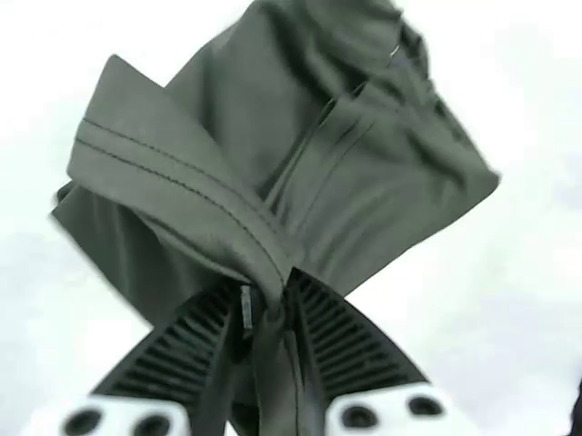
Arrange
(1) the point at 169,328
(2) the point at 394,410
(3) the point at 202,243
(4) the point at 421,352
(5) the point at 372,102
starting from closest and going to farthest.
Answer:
(2) the point at 394,410, (1) the point at 169,328, (3) the point at 202,243, (5) the point at 372,102, (4) the point at 421,352

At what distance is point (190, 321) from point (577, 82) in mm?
215

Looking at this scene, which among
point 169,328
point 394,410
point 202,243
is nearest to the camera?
point 394,410

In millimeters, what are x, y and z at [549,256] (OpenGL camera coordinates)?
(141, -22, -225)

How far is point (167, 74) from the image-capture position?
0.678 feet

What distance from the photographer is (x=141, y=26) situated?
20.2 centimetres

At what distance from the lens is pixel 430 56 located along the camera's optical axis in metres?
0.201

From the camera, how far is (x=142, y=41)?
8.00 inches

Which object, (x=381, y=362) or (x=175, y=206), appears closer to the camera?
(x=381, y=362)

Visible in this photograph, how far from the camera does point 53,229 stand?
22.9cm

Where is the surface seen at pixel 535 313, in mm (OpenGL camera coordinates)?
(138, -55, -233)

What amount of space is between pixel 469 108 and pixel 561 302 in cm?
12.2

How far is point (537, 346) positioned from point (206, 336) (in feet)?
0.723

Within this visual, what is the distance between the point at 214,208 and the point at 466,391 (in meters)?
0.209

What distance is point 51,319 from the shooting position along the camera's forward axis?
0.798ft

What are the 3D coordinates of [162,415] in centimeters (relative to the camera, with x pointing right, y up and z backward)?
(-2.2, -3.4, -7.2)

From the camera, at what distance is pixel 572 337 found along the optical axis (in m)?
0.235

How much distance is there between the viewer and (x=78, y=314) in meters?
0.242

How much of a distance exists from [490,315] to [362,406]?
19.0 centimetres

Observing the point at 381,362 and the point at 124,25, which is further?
the point at 124,25

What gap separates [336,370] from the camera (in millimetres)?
86

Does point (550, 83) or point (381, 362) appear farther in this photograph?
point (550, 83)

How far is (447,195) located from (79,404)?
18.5cm
